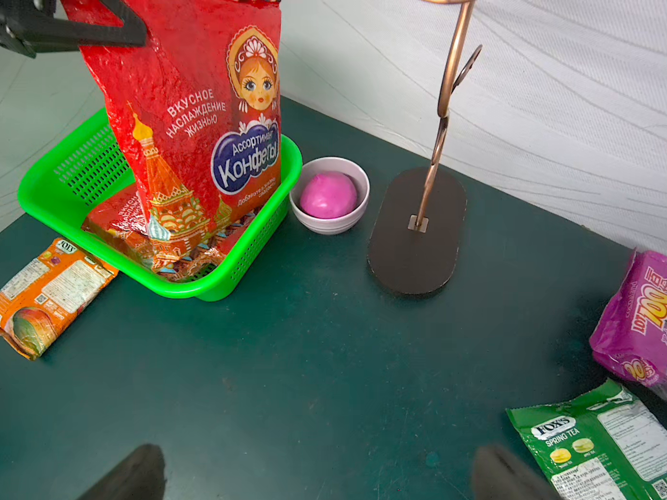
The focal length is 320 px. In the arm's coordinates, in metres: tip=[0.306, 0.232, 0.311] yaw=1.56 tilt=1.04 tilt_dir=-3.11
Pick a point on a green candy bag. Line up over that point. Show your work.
Green candy bag: at (619, 480)
Spot straight below the gripper: (331, 495)
Error right in the image ≈ 0.274 m
Error up in the image ≈ 0.012 m
Image right, in the arm's axes = (cos(yaw), sin(yaw)) = (cos(1.56), sin(1.56)) = (0.011, 1.000)
Image up, in the arm's axes = (-sin(yaw), cos(yaw)) = (-1.000, 0.011)
Move = error right × image right + error up × image up = 0.274 × (0.011, 1.000) + 0.012 × (-1.000, 0.011) = (-0.009, 0.274) m
Target = tip + move = (0.306, 0.232) + (-0.009, 0.274) = (0.297, 0.506) m
Length of the move = √((-0.009)² + 0.274²) = 0.274 m
Already lined up (within 0.02 m)? 0.274 ≥ 0.02, so no
